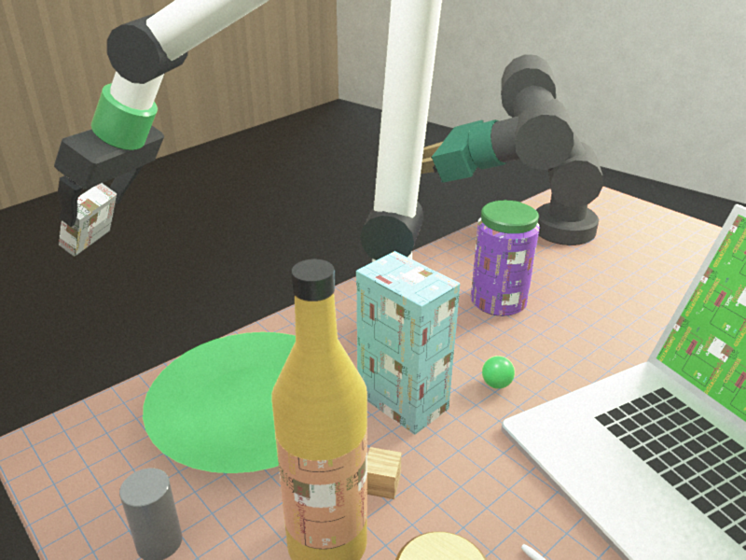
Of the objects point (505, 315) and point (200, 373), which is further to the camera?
point (505, 315)

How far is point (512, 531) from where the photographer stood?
625 mm

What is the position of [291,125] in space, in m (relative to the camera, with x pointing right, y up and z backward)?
(-0.537, 1.016, -4.252)

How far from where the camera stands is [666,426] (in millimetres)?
728

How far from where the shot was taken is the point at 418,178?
0.76 meters

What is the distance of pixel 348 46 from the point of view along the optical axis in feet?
14.80

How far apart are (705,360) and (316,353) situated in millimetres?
525

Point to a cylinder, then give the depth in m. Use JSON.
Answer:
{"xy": [151, 513], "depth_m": 0.563}

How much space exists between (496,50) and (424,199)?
1163 mm

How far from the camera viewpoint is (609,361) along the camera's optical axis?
2.772ft

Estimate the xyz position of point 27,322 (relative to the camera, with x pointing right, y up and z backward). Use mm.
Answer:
(-1269, -156, -2373)

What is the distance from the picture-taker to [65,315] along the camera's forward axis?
2409mm

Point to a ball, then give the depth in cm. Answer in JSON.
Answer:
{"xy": [498, 372], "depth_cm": 77.5}

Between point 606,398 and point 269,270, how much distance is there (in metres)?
2.06

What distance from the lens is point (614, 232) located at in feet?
3.77

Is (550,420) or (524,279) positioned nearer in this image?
(550,420)

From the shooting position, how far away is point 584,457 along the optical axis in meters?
0.69

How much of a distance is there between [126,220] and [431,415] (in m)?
2.68

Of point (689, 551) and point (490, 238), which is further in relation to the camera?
point (490, 238)
